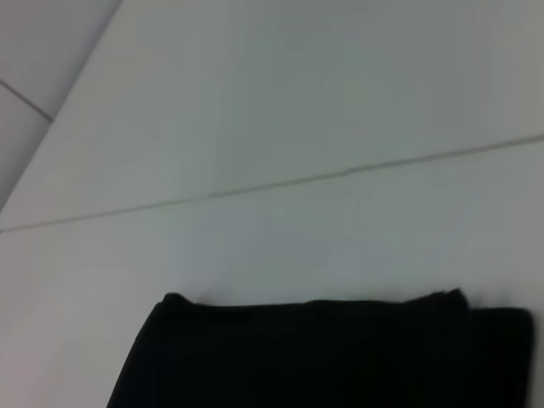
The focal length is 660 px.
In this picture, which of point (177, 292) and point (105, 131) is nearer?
point (177, 292)

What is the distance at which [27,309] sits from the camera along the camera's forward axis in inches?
25.58

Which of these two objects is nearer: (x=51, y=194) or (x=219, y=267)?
(x=219, y=267)

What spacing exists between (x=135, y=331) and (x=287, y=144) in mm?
185

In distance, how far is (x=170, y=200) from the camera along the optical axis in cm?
59.1

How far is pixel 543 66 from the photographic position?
15.58 inches

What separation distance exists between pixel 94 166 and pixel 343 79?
1.110 ft

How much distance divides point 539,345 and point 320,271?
0.487 ft

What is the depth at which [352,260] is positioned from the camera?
40.6 centimetres

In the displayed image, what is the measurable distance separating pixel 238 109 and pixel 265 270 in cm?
20.2

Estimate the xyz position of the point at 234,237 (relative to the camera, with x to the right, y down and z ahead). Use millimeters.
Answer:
(-28, 25, 497)

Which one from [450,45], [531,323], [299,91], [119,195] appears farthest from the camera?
[119,195]

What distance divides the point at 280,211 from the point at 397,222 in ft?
0.348

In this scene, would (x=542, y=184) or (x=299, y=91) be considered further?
(x=299, y=91)

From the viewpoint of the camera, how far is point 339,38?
0.560 metres

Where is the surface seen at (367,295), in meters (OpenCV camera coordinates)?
(0.055, 0.053, 0.383)

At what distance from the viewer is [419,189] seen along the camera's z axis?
0.403m

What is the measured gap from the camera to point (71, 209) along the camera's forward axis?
71.5 centimetres

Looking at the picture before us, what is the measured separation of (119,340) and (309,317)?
0.680ft

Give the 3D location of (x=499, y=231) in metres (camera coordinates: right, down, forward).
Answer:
(0.120, 0.014, 0.350)

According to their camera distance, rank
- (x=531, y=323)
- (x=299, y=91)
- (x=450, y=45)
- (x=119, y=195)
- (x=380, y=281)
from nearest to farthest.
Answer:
(x=531, y=323) → (x=380, y=281) → (x=450, y=45) → (x=299, y=91) → (x=119, y=195)

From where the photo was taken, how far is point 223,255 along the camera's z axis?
494 millimetres

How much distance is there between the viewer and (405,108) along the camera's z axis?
1.492 ft
